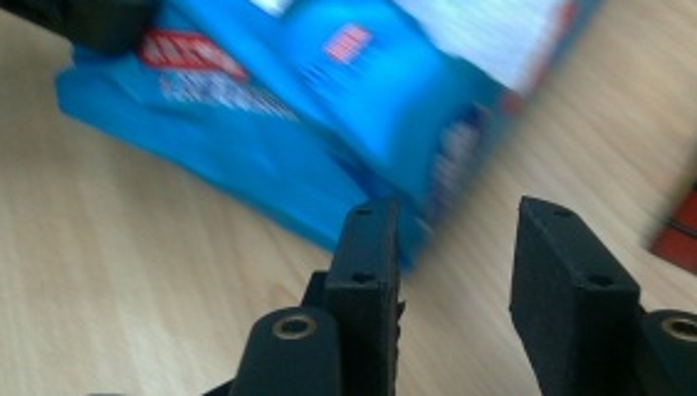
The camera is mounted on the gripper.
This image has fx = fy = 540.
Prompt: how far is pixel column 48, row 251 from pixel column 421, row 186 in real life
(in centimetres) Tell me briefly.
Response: Looks like 13.6 centimetres.

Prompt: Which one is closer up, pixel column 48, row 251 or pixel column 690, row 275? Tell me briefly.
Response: Looks like pixel column 690, row 275.

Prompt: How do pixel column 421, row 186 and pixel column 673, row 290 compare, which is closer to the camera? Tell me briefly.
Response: Pixel column 421, row 186 is the nearer one.

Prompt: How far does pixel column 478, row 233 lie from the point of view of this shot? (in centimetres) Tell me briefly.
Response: Maybe 17.4 centimetres.

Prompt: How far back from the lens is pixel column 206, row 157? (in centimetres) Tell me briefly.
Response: I'd say 15.5 centimetres.

